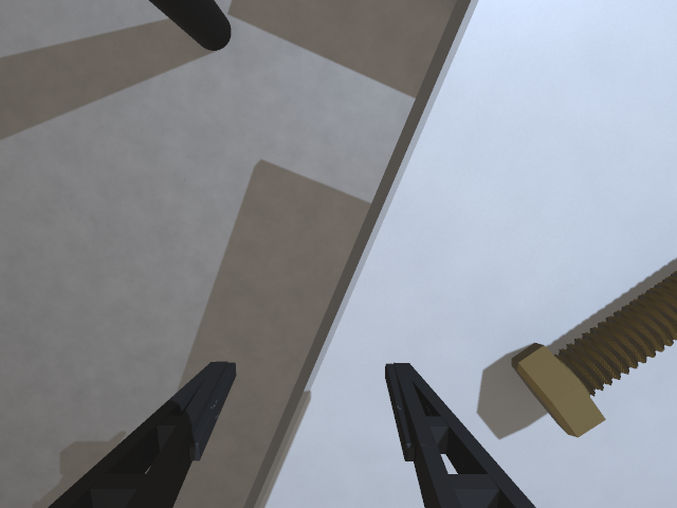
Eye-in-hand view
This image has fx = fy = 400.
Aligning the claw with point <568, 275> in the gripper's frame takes 10.0 cm to the right and 0.8 cm up.
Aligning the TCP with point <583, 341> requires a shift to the right.
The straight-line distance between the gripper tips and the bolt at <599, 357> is 11.1 cm.
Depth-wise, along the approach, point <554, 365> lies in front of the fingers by 3.4 cm.
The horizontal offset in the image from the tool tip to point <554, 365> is 8.6 cm to the right.
